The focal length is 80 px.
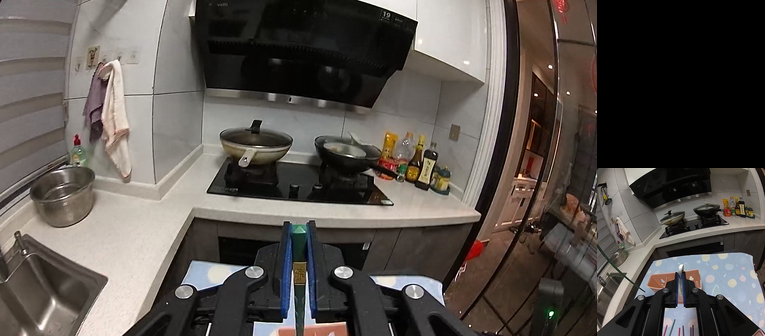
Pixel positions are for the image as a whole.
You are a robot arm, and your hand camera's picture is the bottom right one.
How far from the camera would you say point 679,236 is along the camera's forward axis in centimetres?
73.8

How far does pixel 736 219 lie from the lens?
2.326ft

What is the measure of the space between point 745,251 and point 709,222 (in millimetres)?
525

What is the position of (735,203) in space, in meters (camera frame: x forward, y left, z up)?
(0.778, -0.762, 0.695)

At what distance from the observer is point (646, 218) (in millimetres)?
921

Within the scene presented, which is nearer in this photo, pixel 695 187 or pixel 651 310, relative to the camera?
pixel 651 310

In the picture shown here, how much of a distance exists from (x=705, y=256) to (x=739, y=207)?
2.908ft

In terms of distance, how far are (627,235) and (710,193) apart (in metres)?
1.174

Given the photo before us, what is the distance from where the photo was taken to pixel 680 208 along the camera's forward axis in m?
1.071

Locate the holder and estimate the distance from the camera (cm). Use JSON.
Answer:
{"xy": [659, 280], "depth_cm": 30.9}

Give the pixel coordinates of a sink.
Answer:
[606, 291]

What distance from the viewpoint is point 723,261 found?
0.415 metres

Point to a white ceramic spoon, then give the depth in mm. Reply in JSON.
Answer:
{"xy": [681, 269], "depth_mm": 125}

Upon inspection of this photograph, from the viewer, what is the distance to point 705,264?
0.447 meters

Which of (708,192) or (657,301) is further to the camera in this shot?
(708,192)

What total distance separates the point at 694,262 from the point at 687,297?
0.421 m

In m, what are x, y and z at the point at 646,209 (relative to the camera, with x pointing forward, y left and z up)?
(0.925, 0.481, 0.589)

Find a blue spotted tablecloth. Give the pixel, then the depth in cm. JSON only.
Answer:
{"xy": [725, 271], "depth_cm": 35.8}

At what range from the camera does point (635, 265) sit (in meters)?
0.581

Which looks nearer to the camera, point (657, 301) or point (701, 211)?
point (657, 301)

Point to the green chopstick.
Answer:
(615,267)

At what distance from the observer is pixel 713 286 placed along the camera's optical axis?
0.321 metres
